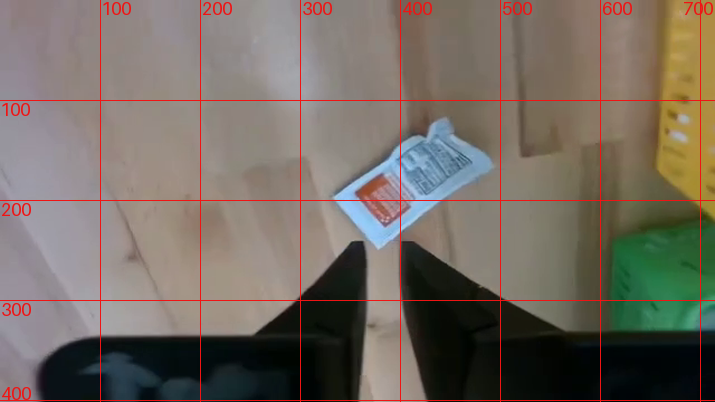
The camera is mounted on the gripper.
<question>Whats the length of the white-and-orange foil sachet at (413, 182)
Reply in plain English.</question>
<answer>Physically, the white-and-orange foil sachet at (413, 182) is about 5.9 cm in length.</answer>
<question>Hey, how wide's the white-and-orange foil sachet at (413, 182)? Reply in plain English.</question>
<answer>The width across the white-and-orange foil sachet at (413, 182) works out to 3.0 cm.</answer>
